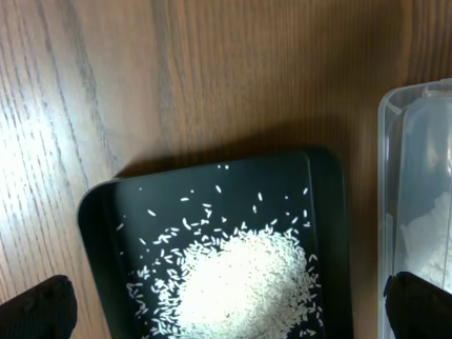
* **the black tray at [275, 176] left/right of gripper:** right
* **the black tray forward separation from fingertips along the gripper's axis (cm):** 17.9
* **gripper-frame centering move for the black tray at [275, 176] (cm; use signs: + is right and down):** [3.9, 5.5]
